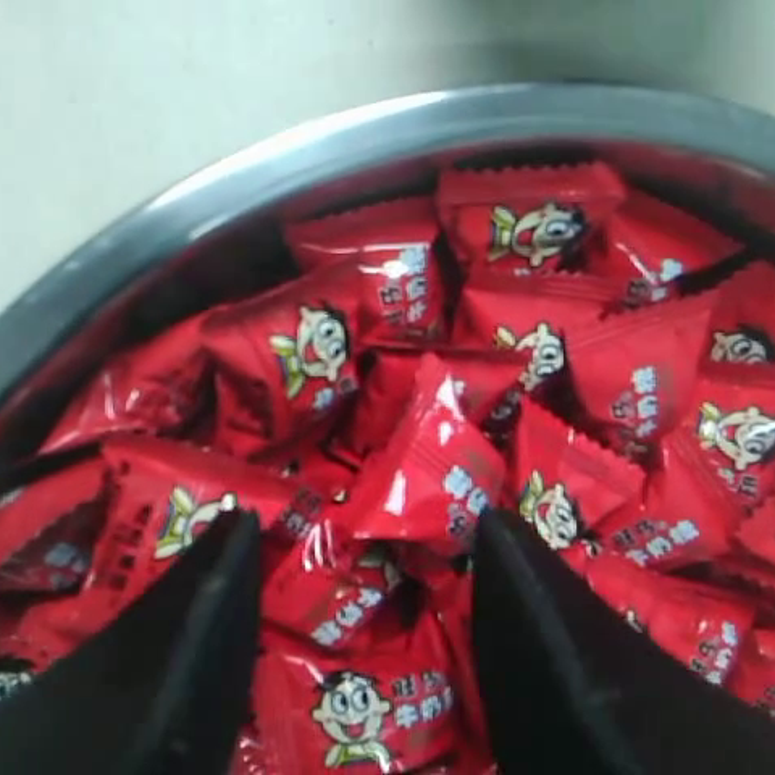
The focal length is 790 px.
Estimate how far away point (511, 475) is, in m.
0.138
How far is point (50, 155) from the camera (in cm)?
13.6
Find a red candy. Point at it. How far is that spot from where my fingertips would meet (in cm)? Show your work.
Where the fingertips would meet: at (370, 564), depth ≈ 12.0 cm
Red candy: at (522, 218), depth ≈ 12.9 cm
Forward = object depth − fingertip depth = 12.9 − 12.0 = 0.9 cm
Right of the fingertips ≈ 2.5 cm
Down from the fingertips ≈ -5.4 cm
Straight-line distance = √(forward² + right² + down²) = √(0.9² + 2.5² + (-5.4)²) = 6.0 cm
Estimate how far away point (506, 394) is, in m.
0.140
